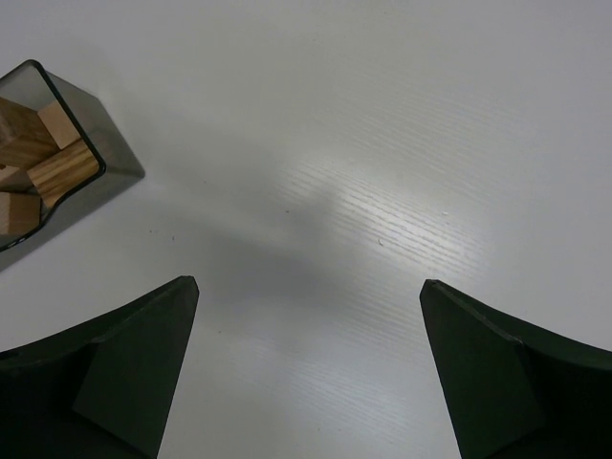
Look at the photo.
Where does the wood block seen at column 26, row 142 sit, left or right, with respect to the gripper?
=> Left
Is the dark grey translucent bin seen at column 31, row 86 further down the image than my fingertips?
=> No
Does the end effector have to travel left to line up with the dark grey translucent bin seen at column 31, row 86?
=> Yes
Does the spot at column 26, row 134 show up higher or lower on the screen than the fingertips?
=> Higher
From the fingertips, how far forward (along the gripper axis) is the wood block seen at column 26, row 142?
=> About 121 millimeters
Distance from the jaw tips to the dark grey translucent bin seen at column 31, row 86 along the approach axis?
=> About 159 millimeters
